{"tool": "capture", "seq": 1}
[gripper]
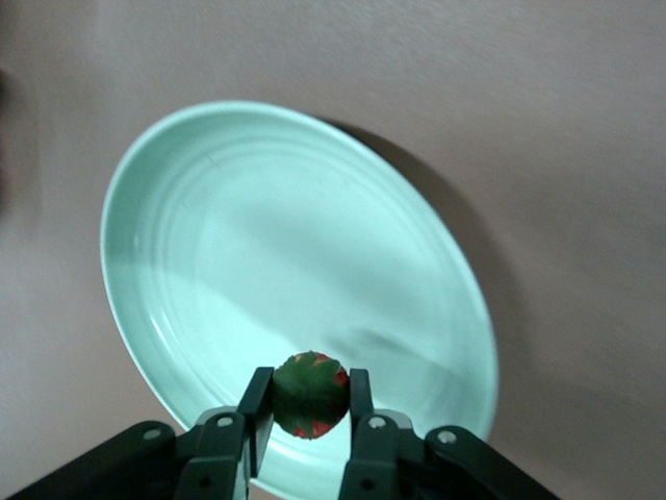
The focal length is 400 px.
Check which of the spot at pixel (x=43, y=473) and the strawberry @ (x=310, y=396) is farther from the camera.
The spot at pixel (x=43, y=473).
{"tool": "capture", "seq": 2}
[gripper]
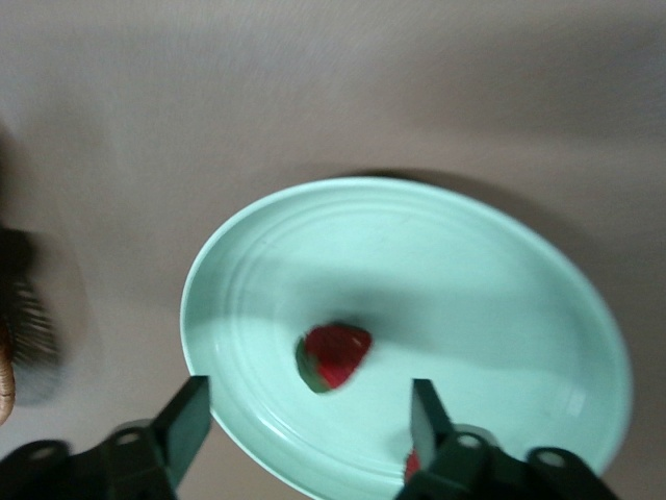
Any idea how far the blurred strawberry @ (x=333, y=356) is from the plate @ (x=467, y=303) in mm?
65 mm.
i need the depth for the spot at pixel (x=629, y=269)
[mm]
157 mm.
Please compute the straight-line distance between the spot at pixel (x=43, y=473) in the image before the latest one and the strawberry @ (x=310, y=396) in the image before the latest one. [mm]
464 mm.
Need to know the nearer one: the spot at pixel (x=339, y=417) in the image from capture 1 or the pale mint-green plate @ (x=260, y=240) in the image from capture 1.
The spot at pixel (x=339, y=417) in the image from capture 1.
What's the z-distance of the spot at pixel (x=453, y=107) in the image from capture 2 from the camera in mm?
150 mm.
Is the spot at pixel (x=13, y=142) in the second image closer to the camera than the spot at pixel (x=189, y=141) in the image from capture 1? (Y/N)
N.
